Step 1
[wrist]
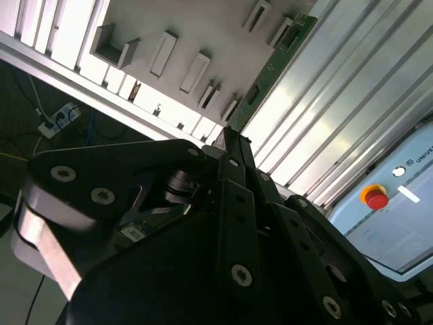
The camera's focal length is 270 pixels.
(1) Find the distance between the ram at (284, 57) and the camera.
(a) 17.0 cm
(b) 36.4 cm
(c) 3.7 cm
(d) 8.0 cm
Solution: (a)
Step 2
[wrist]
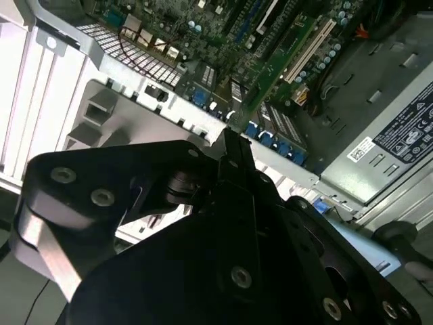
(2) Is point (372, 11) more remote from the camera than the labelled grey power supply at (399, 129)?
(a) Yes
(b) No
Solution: (a)
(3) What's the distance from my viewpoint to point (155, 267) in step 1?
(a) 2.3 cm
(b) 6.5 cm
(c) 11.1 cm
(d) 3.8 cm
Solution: (b)
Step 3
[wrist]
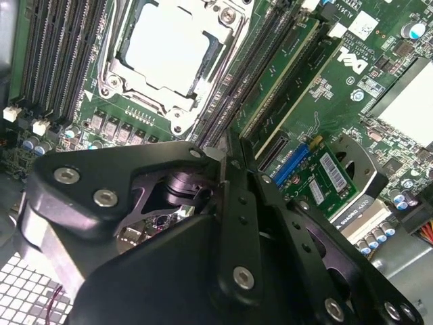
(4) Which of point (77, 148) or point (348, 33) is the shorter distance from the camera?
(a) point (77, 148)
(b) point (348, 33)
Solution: (b)
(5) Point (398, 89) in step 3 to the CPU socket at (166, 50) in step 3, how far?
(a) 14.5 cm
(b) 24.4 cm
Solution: (a)
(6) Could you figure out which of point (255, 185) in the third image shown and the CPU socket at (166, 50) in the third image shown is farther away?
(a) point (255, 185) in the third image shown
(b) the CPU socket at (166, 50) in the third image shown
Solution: (b)
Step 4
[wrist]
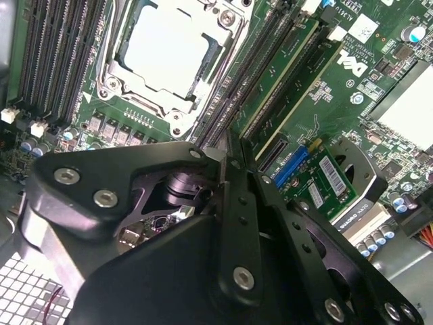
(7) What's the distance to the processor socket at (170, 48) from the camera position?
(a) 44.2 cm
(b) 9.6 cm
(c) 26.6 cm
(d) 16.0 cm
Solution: (d)
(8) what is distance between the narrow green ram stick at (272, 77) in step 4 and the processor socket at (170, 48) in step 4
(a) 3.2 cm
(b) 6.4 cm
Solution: (b)
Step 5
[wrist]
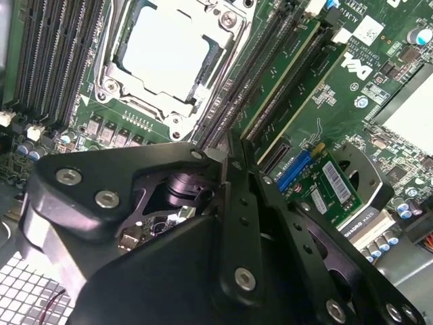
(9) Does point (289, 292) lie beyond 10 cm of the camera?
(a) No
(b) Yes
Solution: (a)
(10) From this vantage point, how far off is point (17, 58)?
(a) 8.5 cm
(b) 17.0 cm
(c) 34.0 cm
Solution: (b)
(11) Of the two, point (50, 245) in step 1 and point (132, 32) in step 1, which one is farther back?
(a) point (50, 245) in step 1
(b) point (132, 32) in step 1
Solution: (b)
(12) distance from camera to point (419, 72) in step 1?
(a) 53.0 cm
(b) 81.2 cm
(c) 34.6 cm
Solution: (c)
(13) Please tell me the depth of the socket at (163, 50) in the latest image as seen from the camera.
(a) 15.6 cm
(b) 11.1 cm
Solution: (a)
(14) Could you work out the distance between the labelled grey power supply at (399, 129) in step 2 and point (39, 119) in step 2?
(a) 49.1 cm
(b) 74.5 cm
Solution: (a)
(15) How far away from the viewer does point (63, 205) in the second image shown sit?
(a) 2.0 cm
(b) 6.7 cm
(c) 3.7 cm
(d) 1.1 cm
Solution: (b)
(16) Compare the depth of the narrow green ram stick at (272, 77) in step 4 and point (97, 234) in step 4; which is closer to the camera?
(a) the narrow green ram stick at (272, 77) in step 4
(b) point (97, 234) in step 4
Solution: (b)
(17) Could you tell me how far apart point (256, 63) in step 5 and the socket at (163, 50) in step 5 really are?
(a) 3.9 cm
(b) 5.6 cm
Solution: (b)
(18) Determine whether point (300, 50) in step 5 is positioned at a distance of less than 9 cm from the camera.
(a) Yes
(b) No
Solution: (b)
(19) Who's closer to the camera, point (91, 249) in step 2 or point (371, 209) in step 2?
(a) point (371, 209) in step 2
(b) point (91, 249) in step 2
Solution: (b)
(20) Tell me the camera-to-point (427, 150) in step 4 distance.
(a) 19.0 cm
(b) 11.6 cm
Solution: (a)
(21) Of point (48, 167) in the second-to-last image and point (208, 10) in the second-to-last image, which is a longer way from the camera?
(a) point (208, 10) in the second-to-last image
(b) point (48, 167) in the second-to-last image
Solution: (a)
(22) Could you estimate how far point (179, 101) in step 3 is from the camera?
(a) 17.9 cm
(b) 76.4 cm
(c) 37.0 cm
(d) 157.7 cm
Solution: (a)
